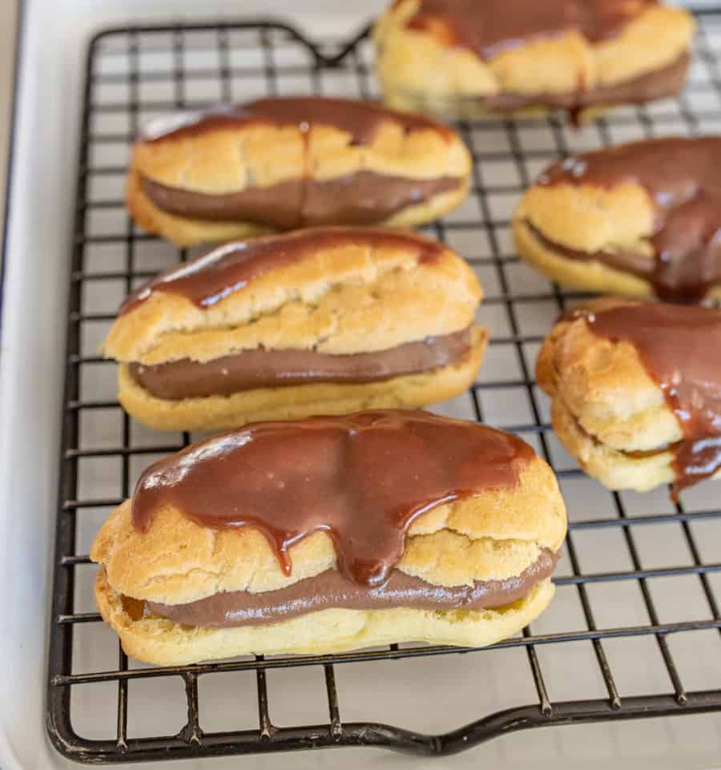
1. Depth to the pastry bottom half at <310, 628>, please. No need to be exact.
15 inches, roughly.
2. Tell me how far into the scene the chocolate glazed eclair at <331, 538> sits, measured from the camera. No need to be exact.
Roughly 15 inches.
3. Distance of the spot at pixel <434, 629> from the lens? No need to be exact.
The camera is 15 inches from the spot at pixel <434, 629>.
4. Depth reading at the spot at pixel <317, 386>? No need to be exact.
Looks like 17 inches.
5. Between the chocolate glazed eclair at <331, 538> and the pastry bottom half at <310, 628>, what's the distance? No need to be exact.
1 inch
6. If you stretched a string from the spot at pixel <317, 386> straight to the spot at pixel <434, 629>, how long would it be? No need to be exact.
approx 3 inches
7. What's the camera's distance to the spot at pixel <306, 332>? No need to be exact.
It's about 16 inches away.
